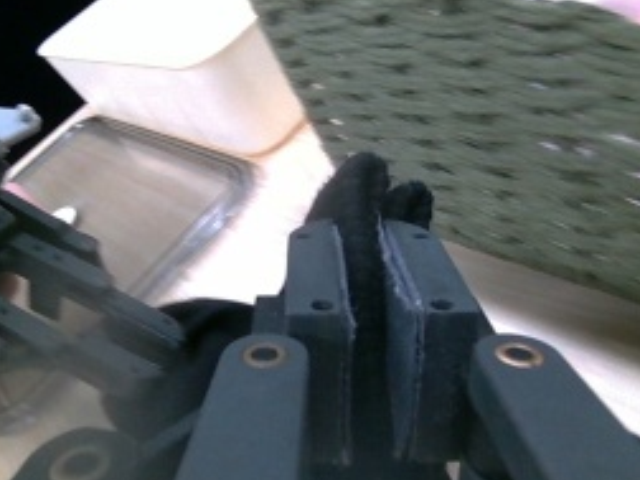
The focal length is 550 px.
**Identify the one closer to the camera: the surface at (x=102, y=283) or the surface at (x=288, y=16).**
surface at (x=288, y=16)

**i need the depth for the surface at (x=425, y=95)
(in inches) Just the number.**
7.1

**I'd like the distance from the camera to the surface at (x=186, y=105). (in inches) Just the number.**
13.6

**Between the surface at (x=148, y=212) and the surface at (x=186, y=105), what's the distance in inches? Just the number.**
3.0

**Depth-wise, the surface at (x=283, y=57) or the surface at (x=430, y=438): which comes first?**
surface at (x=430, y=438)

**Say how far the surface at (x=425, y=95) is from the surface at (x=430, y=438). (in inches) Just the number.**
5.0

